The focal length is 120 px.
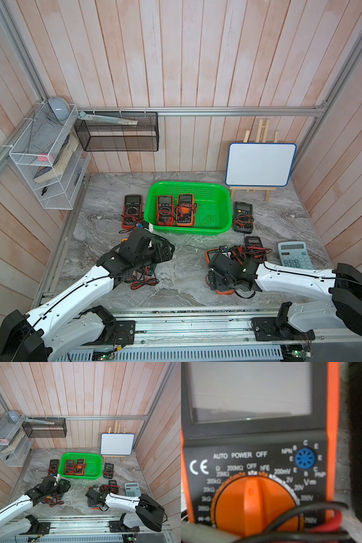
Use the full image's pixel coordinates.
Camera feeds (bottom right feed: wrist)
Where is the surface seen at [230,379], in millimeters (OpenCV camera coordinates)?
(-21, -35, 61)

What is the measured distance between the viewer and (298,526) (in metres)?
0.06

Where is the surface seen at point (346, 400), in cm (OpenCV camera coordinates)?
(5.6, -3.6, 9.5)

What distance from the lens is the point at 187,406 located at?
6.2 cm

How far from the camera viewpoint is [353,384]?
0.09 metres

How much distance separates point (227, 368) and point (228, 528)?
0.08 meters

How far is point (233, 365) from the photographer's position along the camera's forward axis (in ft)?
0.20

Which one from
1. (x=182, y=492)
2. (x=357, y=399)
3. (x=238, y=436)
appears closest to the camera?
(x=238, y=436)

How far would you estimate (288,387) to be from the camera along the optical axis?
0.06 metres

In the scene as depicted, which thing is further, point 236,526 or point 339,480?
point 339,480

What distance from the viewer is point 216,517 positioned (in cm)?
6.3

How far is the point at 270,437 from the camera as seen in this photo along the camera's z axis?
0.199 ft

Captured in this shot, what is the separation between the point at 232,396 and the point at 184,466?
0.04 m

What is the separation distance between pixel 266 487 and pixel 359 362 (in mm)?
89

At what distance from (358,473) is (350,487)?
0.060 ft

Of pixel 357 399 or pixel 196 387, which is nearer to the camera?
pixel 196 387

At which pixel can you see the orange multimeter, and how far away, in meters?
(252,398), 0.061 meters

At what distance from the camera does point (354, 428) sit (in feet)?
0.30
